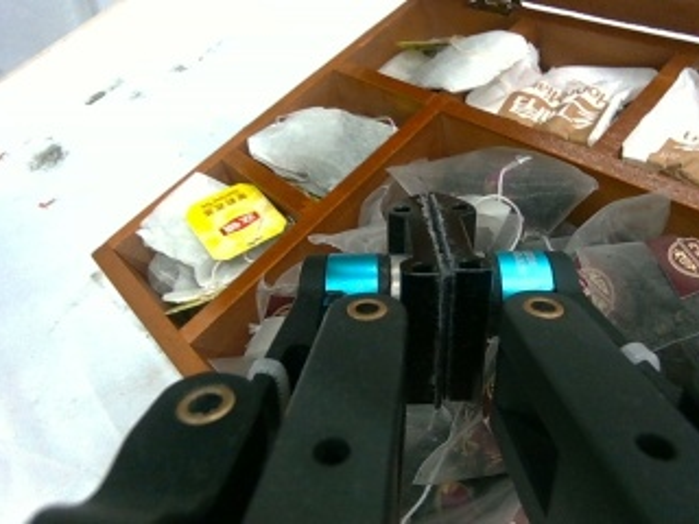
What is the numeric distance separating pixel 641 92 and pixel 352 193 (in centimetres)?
10.2

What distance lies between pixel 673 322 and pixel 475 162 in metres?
0.077

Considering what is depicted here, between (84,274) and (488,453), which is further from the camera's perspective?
(84,274)

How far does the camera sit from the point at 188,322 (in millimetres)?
163

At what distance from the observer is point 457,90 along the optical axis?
17.4 cm

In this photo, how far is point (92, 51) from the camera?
0.442 metres

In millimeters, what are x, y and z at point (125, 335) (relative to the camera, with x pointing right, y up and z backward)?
(-103, -34, -229)

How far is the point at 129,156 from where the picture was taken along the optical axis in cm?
31.9

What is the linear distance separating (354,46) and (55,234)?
20.8 cm

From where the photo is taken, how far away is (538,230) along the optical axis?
14.0 cm

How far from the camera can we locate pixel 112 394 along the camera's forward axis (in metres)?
0.212

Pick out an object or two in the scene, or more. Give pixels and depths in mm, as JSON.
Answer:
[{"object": "box", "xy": [197, 328], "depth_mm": 149}, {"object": "yellow tag", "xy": [237, 215], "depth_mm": 173}]

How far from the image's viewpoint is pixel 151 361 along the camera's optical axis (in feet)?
0.707

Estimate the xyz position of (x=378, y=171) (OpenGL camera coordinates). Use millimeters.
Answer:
(11, 32, -166)

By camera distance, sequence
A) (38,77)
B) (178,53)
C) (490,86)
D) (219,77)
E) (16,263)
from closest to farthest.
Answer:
1. (490,86)
2. (16,263)
3. (219,77)
4. (178,53)
5. (38,77)

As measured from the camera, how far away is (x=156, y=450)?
55 mm

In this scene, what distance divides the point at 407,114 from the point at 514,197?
0.213 feet

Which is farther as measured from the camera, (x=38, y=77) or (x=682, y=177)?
(x=38, y=77)
